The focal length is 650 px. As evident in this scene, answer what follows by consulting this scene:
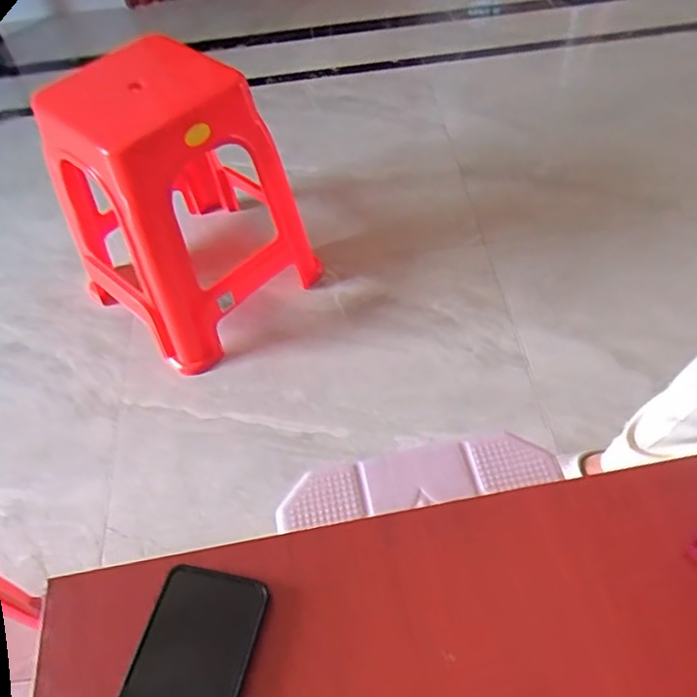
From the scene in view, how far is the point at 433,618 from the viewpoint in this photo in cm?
46.6

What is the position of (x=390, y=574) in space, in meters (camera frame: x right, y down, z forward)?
(0.031, 0.166, 0.478)

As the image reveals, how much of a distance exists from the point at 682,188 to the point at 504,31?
2.971 ft

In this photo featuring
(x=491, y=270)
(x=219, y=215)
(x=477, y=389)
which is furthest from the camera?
(x=219, y=215)

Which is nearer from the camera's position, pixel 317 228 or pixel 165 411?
pixel 165 411

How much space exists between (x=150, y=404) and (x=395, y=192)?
0.79 metres

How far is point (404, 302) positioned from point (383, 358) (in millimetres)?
153

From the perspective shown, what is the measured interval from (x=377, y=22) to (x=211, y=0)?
0.57 m

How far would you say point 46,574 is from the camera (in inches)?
42.45

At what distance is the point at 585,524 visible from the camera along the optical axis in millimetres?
493

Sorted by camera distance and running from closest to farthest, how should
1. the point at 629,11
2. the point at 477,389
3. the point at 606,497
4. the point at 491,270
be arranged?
1. the point at 606,497
2. the point at 477,389
3. the point at 491,270
4. the point at 629,11

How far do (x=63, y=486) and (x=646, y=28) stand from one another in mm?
2188

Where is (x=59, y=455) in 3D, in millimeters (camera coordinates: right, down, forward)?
(-524, 195, 1182)

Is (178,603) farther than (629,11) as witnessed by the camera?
No

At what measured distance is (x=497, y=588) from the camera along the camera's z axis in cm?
47.5

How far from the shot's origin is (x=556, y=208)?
1.52 m

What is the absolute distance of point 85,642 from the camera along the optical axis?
46.0 cm

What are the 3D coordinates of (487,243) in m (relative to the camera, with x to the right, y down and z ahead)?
(0.312, -0.236, 1.460)

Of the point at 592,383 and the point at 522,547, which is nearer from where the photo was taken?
the point at 522,547

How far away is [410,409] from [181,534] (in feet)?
1.52

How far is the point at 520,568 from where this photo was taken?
48.0 centimetres

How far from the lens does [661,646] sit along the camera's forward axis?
458mm

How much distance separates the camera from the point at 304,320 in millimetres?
1354
